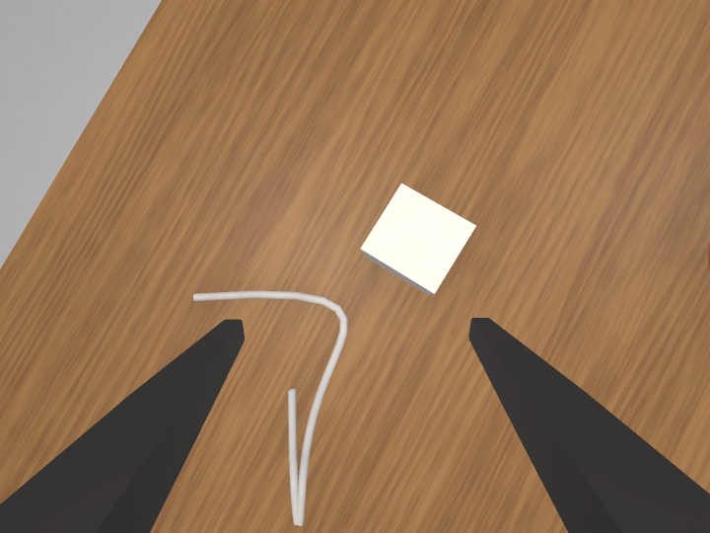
Calculate the distance from the spot at (54, 359) to the block at (417, 240).
Answer: 28.1 centimetres.
How much distance separates the camera from the block at (417, 240)?
Answer: 19.6 centimetres.
How long would a straight line from the spot at (706, 2) to the spot at (307, 501) be?
Answer: 43.8 centimetres.
need distance the spot at (196, 495) to the spot at (122, 338)
Answer: 12.3 centimetres.
Is the separation between the spot at (307, 501) and the camera under 9 centimetres?
Answer: No.
Camera-to-spot at (583, 2) range?
Answer: 23.8 centimetres.
Say how far the spot at (583, 2) is from the spot at (235, 52).
Answer: 26.0 centimetres.
